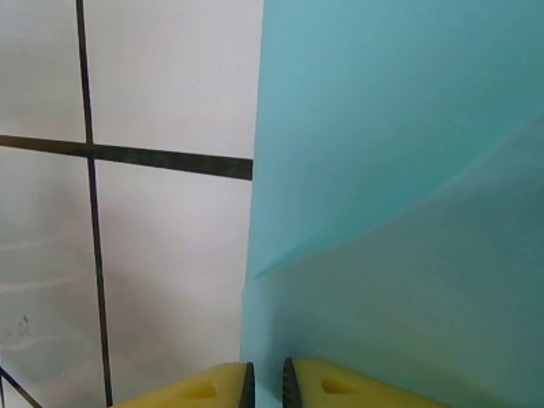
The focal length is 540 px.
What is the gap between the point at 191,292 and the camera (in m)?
0.12

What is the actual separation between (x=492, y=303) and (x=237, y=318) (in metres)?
0.05

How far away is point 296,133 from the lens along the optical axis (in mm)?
91

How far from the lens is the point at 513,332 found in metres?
0.07

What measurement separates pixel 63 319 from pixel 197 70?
10.6 cm

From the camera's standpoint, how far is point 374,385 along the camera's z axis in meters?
0.08

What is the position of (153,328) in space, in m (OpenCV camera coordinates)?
(-0.029, 0.031, 0.134)

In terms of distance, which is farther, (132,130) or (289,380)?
(132,130)

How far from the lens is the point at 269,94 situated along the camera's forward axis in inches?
3.70

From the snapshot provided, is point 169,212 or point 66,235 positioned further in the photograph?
point 66,235

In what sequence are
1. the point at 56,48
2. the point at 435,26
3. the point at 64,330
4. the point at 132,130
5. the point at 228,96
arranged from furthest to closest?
the point at 64,330, the point at 56,48, the point at 132,130, the point at 228,96, the point at 435,26

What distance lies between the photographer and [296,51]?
0.09 metres

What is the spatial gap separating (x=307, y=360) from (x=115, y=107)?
0.259 feet

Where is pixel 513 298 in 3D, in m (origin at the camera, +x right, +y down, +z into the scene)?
(0.031, 0.012, 0.069)

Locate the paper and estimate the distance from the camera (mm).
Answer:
(465, 198), 71 mm

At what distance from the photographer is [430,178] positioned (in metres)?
0.07

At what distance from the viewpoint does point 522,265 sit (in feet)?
0.22
